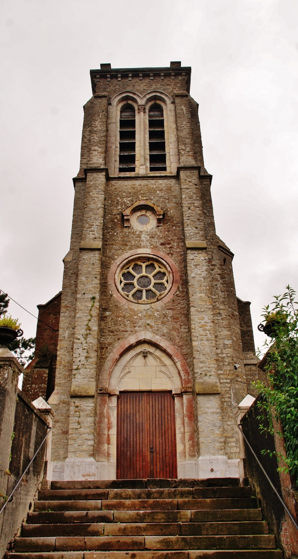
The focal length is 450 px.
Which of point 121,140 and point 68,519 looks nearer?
point 68,519

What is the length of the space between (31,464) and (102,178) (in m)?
9.80

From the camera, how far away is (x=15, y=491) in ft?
20.1

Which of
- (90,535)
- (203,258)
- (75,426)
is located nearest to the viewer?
(90,535)

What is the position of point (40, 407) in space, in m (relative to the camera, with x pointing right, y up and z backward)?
(-2.03, -2.40, -8.36)

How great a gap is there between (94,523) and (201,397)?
501cm

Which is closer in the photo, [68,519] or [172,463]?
[68,519]

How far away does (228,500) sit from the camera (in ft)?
22.1

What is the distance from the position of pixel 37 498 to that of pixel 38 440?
0.90 m

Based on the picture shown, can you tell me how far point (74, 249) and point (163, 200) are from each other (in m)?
3.31

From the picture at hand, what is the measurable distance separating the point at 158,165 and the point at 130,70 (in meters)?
4.74

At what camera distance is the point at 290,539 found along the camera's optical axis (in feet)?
17.9

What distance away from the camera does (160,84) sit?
17516mm

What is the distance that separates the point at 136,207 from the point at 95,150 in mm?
2707

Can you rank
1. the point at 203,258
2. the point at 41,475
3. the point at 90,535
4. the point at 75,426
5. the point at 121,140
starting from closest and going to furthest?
the point at 90,535 → the point at 41,475 → the point at 75,426 → the point at 203,258 → the point at 121,140

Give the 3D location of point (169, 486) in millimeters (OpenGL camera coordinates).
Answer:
(347, -3552, -7664)

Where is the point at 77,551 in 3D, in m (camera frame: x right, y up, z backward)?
(-0.93, -3.54, -5.81)

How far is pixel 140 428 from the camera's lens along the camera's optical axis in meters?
11.4

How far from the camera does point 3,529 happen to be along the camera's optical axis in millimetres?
5645

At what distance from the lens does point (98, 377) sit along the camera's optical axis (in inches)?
460

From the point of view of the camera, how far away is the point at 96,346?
11.5 m

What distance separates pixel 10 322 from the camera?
685 cm

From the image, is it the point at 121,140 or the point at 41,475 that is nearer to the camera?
the point at 41,475
